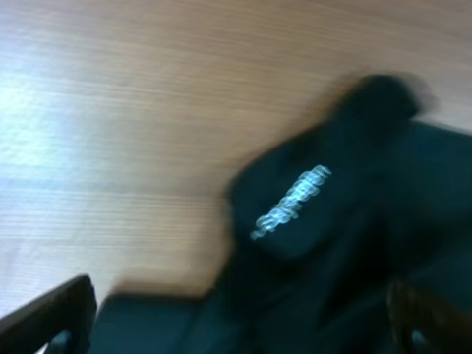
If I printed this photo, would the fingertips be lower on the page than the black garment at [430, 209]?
Yes.
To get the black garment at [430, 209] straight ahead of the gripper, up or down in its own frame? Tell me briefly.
You'd move down.
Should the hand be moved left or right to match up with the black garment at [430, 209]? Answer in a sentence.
To bring the tool in line with the black garment, nudge it right.
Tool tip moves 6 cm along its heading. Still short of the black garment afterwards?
yes
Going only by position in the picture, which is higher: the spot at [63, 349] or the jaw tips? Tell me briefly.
The jaw tips are higher in the picture.
